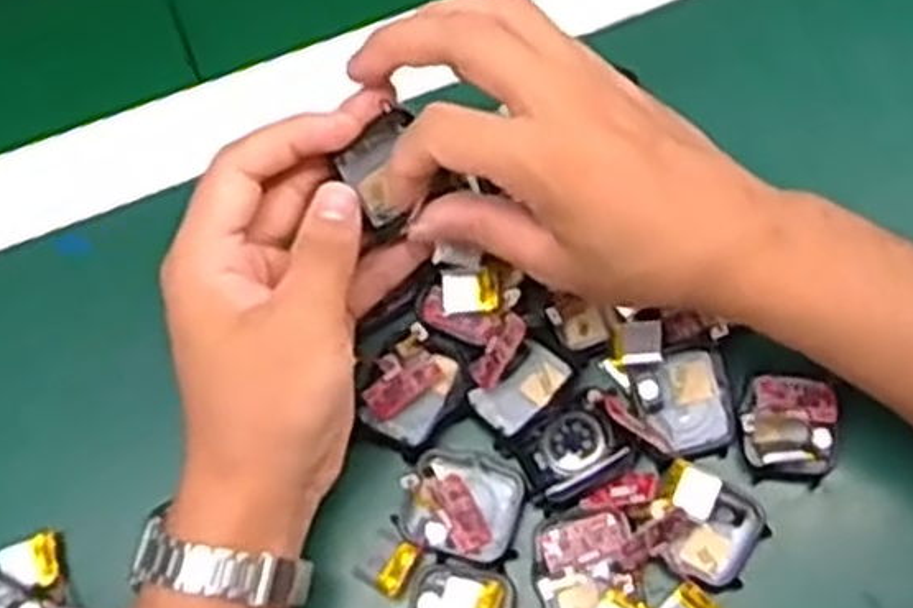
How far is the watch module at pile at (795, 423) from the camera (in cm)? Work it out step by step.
Opposite edges: (789, 374), (789, 480)
True span ≈ 4.1 cm
Apparent span = 480 - 374 = 106 px
Focal length ≈ 1170 px
Distance = focal length * true span / apparent span = 1170 * 4.1 / 106 = 45.3 cm
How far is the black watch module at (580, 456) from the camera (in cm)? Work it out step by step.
Opposite edges: (530, 494), (628, 436)
True span ≈ 4.4 cm
Apparent span = sqrt((628 - 530)^2 + (494 - 436)^2) = 114 px
Distance = focal length * true span / apparent span = 1170 * 4.4 / 114 = 45.2 cm
